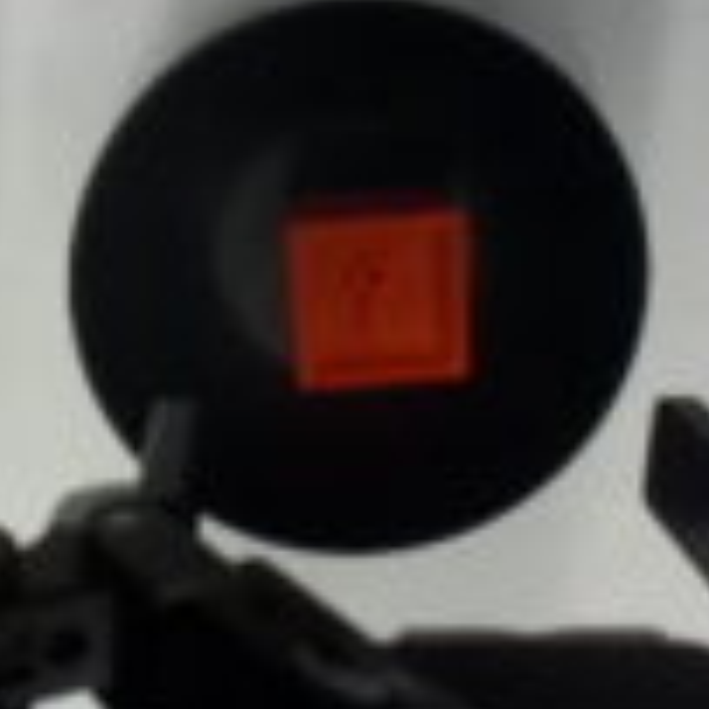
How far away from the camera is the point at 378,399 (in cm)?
32.1

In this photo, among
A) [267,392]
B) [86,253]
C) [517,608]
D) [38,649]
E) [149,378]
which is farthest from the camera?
[517,608]

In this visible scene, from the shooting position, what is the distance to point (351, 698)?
0.076m

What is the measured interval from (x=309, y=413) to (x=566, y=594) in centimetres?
14.0

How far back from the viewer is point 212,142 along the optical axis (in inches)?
11.13

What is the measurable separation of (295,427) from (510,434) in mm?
77

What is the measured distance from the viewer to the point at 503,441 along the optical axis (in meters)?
0.294

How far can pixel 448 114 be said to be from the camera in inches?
11.23

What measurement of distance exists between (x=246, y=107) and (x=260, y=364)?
94mm

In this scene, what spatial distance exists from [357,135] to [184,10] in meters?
0.075

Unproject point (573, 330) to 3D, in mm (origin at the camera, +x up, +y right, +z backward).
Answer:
(8, 71, -285)

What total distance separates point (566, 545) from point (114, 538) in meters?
0.287

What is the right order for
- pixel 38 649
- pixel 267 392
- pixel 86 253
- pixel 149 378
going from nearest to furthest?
pixel 38 649 → pixel 86 253 → pixel 149 378 → pixel 267 392

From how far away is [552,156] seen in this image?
0.268 meters

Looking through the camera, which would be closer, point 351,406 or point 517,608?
point 351,406

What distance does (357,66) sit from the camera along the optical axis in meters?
0.274

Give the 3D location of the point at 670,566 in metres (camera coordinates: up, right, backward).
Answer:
(-0.087, 0.129, -0.365)

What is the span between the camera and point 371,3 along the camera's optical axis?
0.228 metres

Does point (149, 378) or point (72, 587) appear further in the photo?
point (149, 378)

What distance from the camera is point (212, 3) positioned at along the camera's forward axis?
0.283 m

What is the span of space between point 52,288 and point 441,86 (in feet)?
0.528

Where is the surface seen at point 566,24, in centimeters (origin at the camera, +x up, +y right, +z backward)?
(11.5, 7.3, -29.4)
